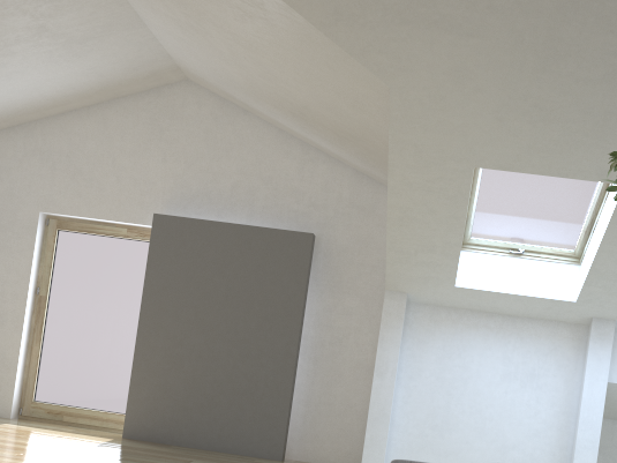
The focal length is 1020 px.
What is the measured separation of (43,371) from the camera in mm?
10721

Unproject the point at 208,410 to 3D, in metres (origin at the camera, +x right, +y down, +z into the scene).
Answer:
(-0.98, 1.75, 9.92)

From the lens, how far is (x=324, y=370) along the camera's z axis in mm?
10171

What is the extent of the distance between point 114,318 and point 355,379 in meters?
2.62

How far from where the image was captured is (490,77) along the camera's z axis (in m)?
6.46

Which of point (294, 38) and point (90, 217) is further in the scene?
point (90, 217)

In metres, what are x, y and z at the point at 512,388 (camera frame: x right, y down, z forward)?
(1.84, 1.41, 9.10)

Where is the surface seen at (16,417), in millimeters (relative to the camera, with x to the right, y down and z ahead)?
(-3047, 1936, 10622)

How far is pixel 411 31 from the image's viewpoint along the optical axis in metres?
6.24

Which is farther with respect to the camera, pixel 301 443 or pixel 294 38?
pixel 301 443

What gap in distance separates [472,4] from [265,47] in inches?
80.3

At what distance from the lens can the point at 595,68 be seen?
6214mm

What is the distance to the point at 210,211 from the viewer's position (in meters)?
10.5

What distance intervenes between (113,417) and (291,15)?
557cm

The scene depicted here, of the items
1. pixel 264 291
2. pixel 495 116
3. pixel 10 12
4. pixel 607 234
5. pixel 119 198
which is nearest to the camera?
pixel 495 116

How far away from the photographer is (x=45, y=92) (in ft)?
33.6

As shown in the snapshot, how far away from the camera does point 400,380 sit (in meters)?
9.23

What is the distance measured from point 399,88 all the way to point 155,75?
14.2 ft

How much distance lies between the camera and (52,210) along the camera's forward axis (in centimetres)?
1075

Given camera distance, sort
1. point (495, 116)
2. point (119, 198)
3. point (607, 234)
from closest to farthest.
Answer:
1. point (495, 116)
2. point (607, 234)
3. point (119, 198)

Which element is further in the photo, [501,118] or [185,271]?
[185,271]

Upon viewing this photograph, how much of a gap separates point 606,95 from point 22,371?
6.83 m

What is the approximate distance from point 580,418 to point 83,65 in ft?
18.2
